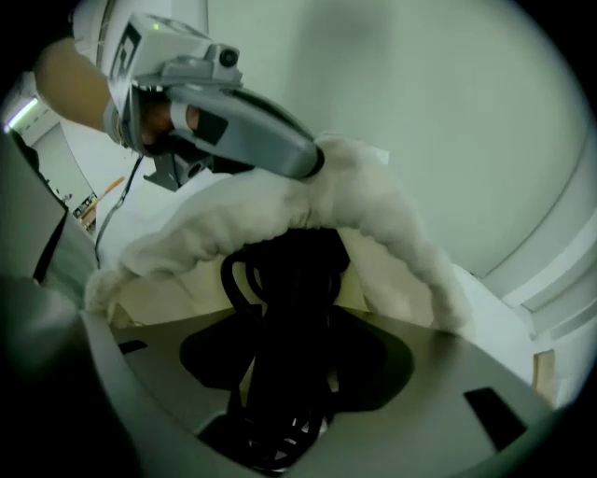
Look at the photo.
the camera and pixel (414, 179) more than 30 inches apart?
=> No
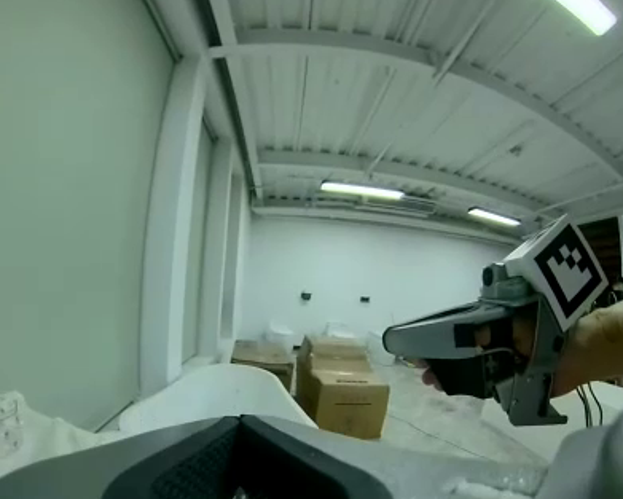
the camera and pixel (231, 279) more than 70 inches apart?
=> Yes
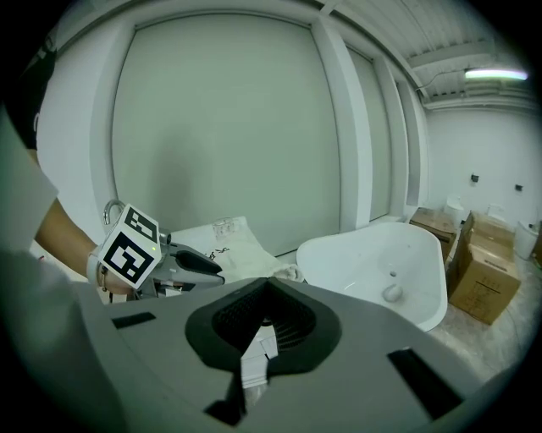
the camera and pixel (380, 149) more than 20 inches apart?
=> Yes
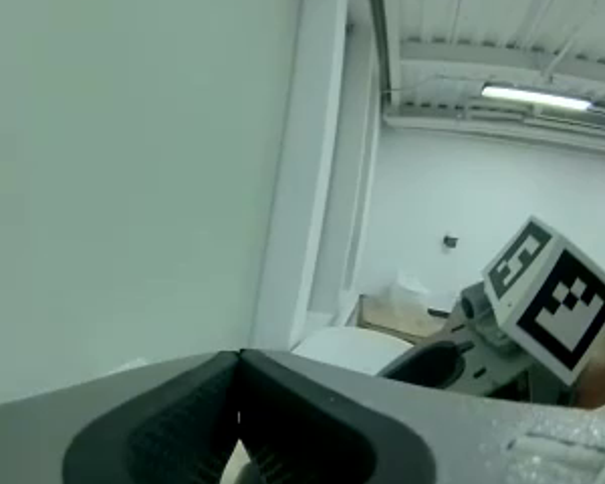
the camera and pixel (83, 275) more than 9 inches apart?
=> Yes
